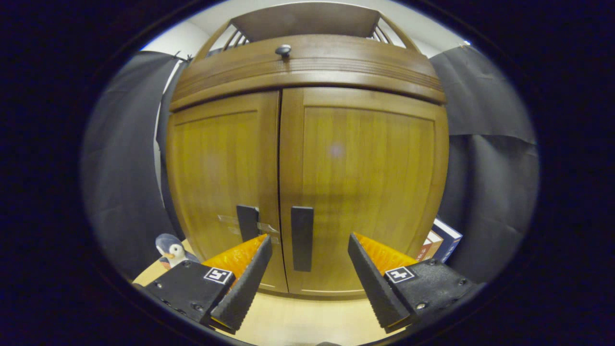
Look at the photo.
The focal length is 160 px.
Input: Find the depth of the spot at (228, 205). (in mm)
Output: 242
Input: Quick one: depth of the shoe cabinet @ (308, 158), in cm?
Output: 21
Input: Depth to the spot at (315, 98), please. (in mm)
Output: 190
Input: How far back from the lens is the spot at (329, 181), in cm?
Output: 21
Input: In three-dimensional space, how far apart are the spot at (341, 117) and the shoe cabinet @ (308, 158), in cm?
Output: 8
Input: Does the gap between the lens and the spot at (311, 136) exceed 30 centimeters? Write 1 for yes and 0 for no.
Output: 0
